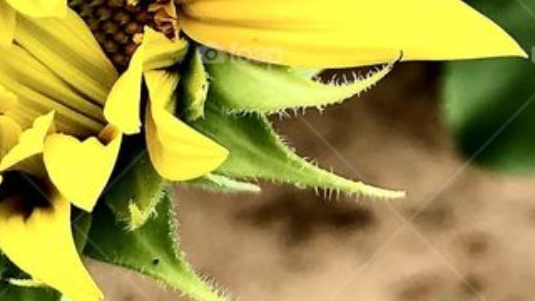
The yellow petal at x=335, y=17 sits 36 cm from the camera.
